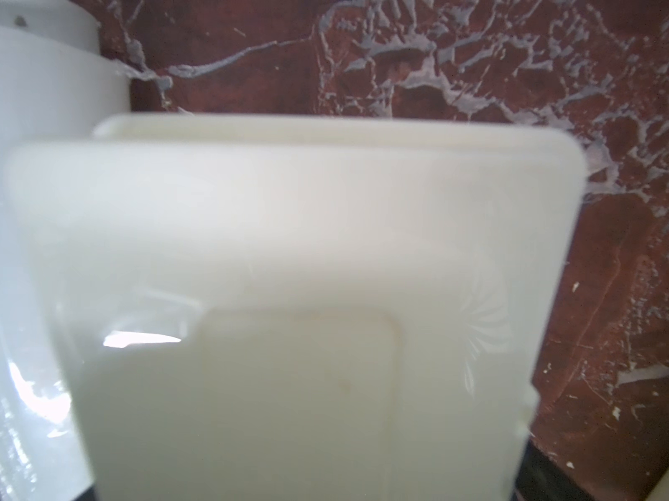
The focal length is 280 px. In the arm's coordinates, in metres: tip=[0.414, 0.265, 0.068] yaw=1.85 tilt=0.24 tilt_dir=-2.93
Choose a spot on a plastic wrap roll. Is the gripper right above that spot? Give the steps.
Plastic wrap roll: pixel (21, 86)
Where the gripper would land: (331, 327)
Offset right in the image ~ -0.088 m
Offset up in the image ~ 0.094 m
Image right, in the arm's axes = (cos(yaw), sin(yaw)) = (cos(1.85), sin(1.85)) = (-0.276, 0.961)
Image up, in the arm's axes = (-sin(yaw), cos(yaw)) = (-0.961, -0.276)
Move = offset right * image right + offset up * image up = -0.088 * (-0.276, 0.961) + 0.094 * (-0.961, -0.276) = (-0.066, -0.111) m
Goal = tip + move = (0.414, 0.265) + (-0.066, -0.111) = (0.348, 0.154) m
Length of the move = sqrt((-0.066)**2 + (-0.111)**2) = 0.129 m
Lined up (within 0.02 m)? 0.129 >= 0.02, so no
